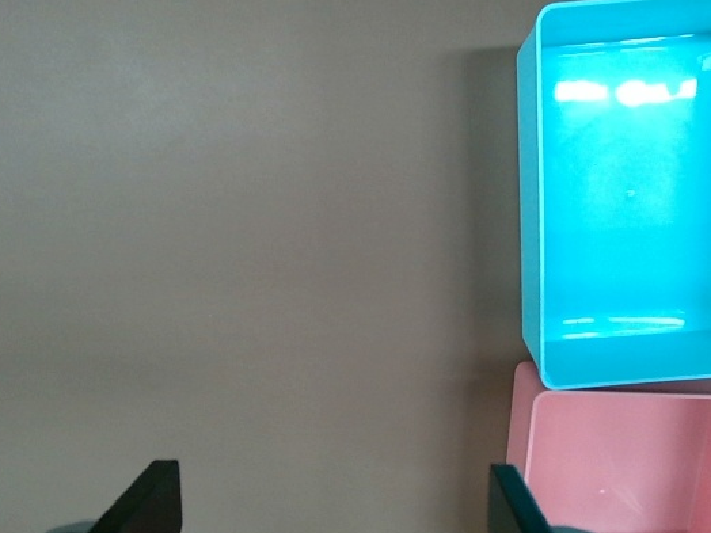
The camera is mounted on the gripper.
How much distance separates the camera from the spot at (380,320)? 50.8 centimeters.
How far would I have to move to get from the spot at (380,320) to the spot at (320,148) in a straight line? 17.0 centimeters.
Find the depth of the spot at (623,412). 53.1 centimeters.
